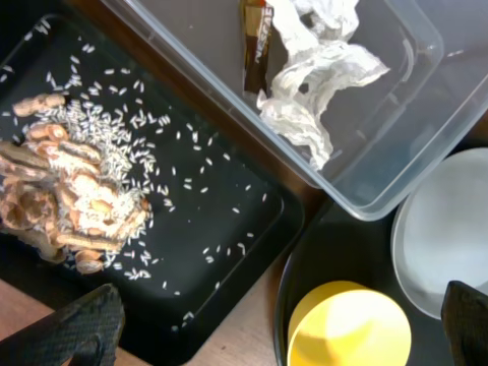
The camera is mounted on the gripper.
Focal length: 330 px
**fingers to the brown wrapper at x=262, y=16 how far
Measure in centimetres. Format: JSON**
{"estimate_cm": 22.1}

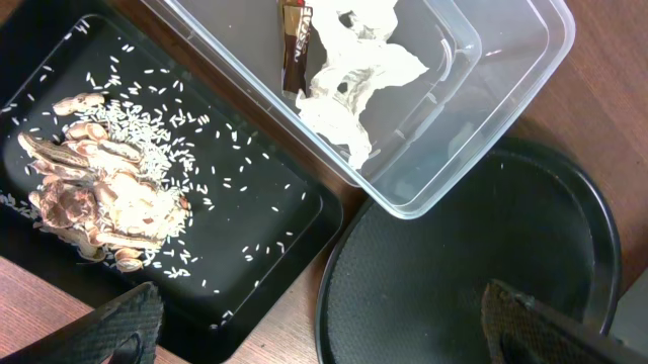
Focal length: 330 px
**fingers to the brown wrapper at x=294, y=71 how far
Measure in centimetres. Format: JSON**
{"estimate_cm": 19.9}

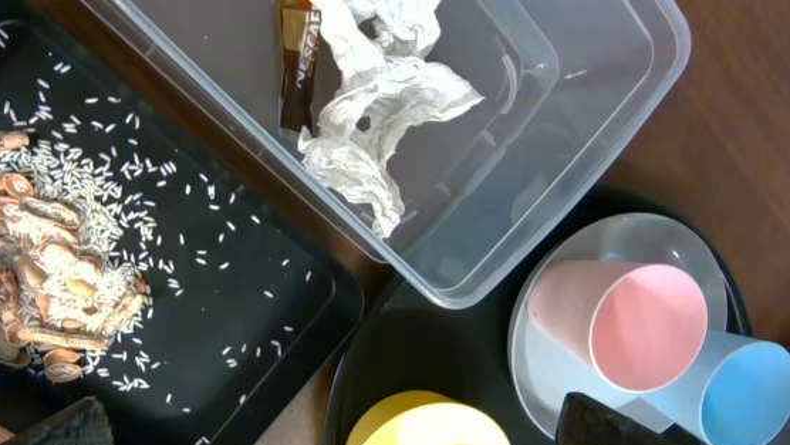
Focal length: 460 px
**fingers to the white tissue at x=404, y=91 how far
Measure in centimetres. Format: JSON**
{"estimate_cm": 24.2}

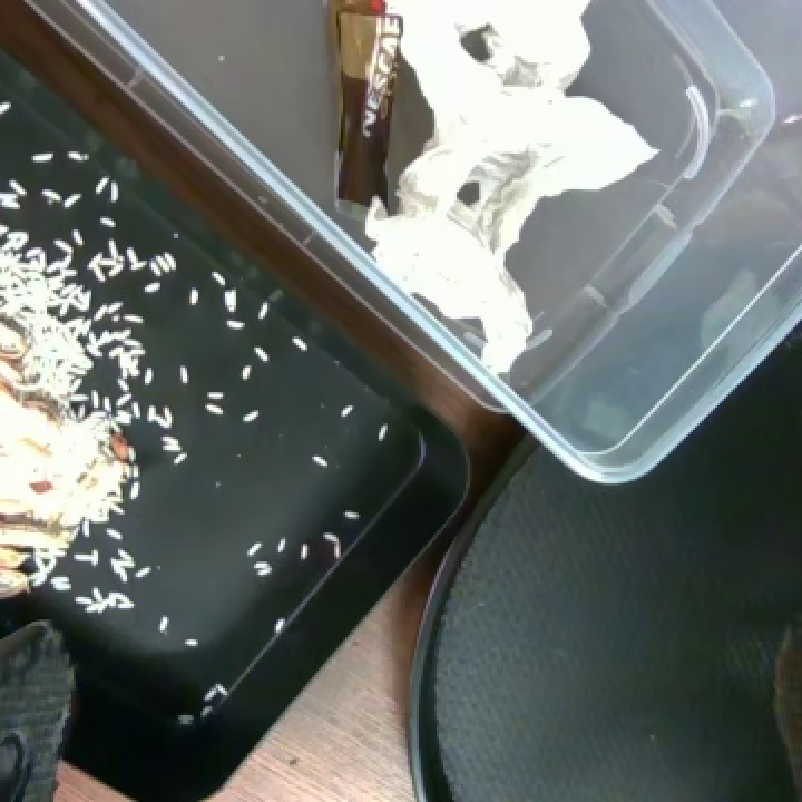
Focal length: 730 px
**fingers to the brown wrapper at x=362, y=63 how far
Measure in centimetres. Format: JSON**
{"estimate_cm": 21.9}

